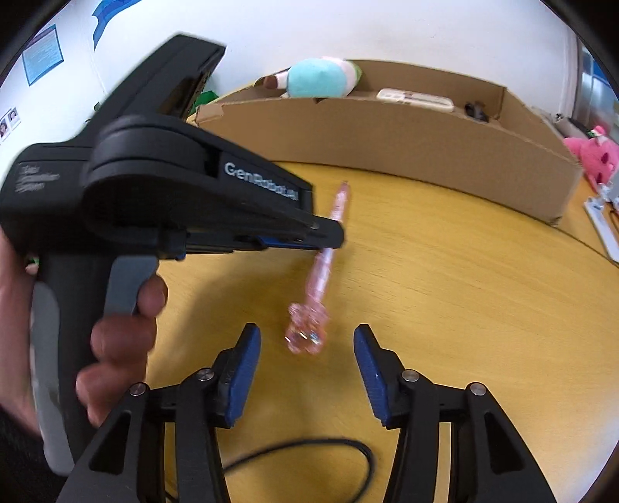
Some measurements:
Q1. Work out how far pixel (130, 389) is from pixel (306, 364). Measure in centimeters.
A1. 9.5 cm

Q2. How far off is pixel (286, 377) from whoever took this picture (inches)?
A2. 5.0 in

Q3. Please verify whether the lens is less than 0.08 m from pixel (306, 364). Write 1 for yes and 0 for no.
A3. 0

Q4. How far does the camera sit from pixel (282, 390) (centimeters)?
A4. 12.2 cm

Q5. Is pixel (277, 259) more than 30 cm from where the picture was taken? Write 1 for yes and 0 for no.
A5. 0

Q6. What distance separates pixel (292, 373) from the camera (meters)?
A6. 0.128 m

